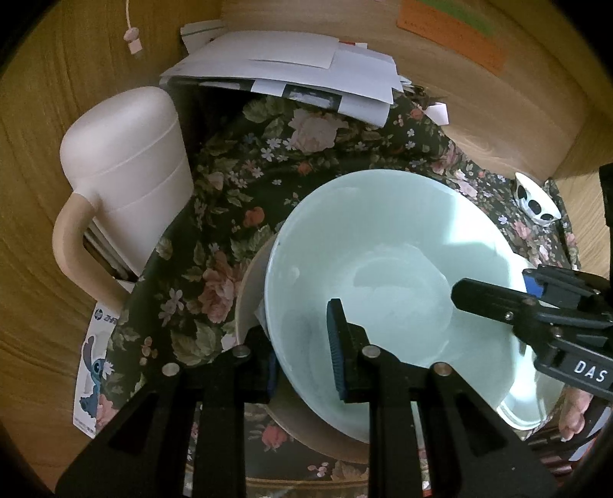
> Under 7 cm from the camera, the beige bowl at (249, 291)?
No.
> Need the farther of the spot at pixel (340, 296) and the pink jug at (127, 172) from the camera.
The spot at pixel (340, 296) is the farther one.
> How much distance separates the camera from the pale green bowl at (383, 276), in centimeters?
It's about 14.7 cm away.
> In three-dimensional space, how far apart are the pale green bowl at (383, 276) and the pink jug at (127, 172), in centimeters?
Close to 16.3 cm.
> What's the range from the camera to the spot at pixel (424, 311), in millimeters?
Its depth is about 137 mm.
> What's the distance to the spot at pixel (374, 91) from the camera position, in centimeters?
The spot at pixel (374, 91) sits about 14.3 cm away.
